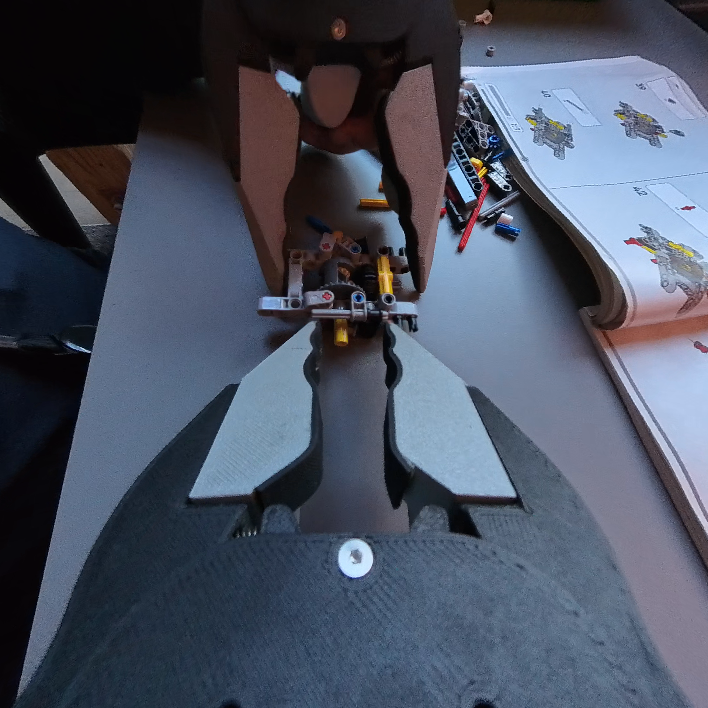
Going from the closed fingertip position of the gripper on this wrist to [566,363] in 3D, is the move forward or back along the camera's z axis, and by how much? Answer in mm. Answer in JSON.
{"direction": "forward", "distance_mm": 19}

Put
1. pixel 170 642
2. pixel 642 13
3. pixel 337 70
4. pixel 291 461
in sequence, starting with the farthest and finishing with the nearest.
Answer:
pixel 642 13, pixel 337 70, pixel 291 461, pixel 170 642

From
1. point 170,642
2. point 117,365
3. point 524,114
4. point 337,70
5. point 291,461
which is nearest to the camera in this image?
point 170,642

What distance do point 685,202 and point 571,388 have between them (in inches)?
5.99

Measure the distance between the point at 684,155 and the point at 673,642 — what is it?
306 millimetres

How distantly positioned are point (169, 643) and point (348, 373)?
0.424ft

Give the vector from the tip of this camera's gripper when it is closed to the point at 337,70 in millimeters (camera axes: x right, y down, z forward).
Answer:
(-7, -116, -16)

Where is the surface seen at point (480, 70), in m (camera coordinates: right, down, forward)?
(0.113, -0.253, 0.265)

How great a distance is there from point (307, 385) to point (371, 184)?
0.599 ft

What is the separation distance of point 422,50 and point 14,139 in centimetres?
33.4

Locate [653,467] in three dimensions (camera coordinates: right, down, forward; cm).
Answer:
(15.4, 5.9, 15.3)

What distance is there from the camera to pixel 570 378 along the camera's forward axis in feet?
0.55

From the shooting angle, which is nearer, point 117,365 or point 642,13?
point 117,365

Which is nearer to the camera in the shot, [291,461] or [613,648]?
[613,648]

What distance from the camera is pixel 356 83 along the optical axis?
0.468 feet

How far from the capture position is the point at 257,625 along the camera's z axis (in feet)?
0.14

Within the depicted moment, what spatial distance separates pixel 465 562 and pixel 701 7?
57.9 centimetres

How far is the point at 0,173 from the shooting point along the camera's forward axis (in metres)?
0.29

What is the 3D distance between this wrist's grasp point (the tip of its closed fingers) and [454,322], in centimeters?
6.6

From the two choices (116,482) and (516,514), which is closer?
(516,514)

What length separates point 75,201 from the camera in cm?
109.2

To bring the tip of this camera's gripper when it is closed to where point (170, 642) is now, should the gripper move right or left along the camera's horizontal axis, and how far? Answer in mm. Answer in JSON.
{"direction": "left", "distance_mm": 25}

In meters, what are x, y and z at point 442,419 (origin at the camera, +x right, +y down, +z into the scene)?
(0.024, 0.018, 0.082)

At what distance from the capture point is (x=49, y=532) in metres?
0.17

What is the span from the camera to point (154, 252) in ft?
0.62

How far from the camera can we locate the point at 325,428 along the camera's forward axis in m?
0.15

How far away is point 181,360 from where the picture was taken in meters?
0.16
